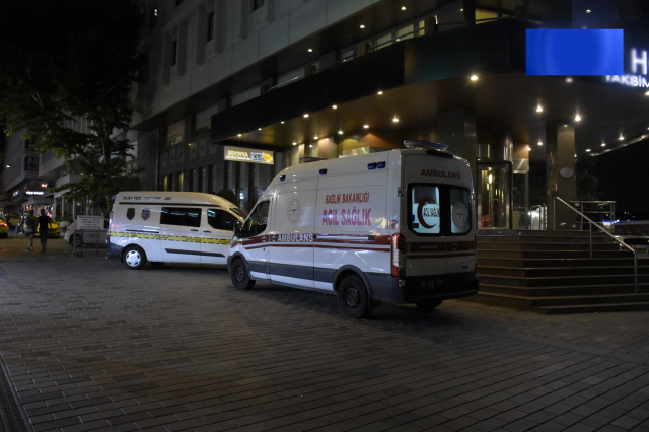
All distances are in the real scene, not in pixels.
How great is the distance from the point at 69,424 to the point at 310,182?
20.2ft

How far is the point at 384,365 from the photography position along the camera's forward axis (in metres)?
5.25

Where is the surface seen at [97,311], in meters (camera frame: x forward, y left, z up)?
(7.85, 3.68, -1.55)

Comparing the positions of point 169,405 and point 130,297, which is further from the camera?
point 130,297

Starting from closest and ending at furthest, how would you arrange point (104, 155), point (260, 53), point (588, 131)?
1. point (588, 131)
2. point (260, 53)
3. point (104, 155)

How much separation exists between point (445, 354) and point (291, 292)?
5482mm

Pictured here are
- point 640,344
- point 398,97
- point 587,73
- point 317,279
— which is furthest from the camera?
point 398,97

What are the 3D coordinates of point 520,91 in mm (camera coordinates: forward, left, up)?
(12828, -5202, 3293)

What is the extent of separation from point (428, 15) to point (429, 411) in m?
14.6

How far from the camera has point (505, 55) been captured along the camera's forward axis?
11070 millimetres

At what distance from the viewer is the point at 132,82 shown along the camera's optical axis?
34.8 meters

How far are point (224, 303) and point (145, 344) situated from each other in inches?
124

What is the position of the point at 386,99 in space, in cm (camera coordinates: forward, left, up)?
(1378, -178, 331)

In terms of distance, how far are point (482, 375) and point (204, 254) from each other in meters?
10.6

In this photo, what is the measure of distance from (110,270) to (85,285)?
11.8 feet

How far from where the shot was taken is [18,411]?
379cm

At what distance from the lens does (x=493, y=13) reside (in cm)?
1515

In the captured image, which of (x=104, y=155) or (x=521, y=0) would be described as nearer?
(x=521, y=0)

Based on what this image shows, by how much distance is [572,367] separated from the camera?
5281 mm

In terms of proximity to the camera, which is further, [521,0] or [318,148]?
[318,148]

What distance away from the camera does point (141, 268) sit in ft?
49.3

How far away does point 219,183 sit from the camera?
27.3m

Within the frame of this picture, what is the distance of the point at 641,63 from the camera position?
11.9 meters
